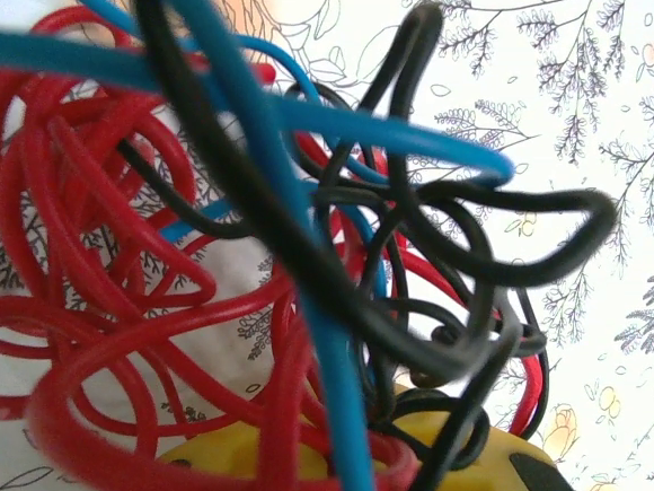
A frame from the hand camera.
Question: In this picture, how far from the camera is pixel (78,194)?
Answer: Close to 66 millimeters.

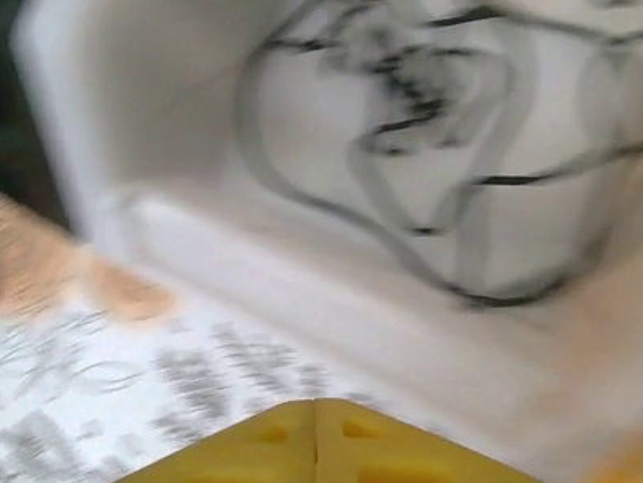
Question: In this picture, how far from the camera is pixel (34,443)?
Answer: Close to 191 millimeters.

